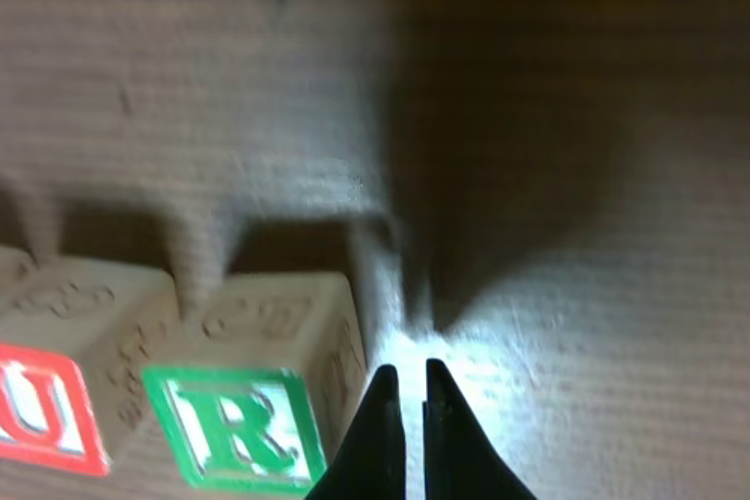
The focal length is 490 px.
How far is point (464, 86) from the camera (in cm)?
8.4
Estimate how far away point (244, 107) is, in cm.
9.2
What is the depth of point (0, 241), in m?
0.12
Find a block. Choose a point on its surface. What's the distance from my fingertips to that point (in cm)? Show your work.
Where the fingertips would meet: pixel (397, 406), depth ≈ 9.5 cm
Block: pixel (39, 359), depth ≈ 8.6 cm
Ahead = object depth − fingertip depth = 8.6 − 9.5 = -0.9 cm
Right of the fingertips ≈ -6.4 cm
Down from the fingertips ≈ -1.1 cm
Straight-line distance = √(ahead² + right² + down²) = √((-0.9)² + (-6.4)² + (-1.1)²) = 6.6 cm
